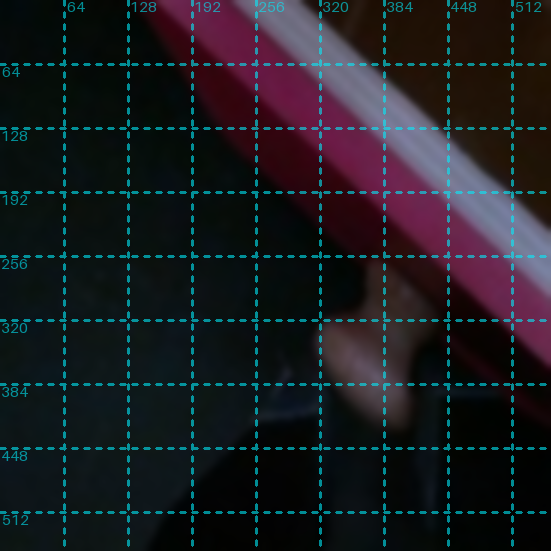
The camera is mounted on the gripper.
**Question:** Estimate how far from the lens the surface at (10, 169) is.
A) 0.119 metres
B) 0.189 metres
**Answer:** B) 0.189 metres

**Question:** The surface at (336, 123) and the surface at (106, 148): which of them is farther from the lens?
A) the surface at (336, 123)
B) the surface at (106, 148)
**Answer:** B) the surface at (106, 148)

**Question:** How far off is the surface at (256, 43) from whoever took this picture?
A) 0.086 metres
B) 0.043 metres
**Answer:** A) 0.086 metres

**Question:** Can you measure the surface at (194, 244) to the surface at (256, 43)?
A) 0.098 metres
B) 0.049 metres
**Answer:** A) 0.098 metres

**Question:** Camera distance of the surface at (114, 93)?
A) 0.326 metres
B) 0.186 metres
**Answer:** B) 0.186 metres

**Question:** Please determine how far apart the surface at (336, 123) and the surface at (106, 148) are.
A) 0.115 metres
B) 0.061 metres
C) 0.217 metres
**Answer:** A) 0.115 metres

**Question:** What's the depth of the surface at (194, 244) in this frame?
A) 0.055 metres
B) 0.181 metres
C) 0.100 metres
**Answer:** B) 0.181 metres

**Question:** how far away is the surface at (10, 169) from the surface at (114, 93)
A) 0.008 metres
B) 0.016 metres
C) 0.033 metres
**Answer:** C) 0.033 metres

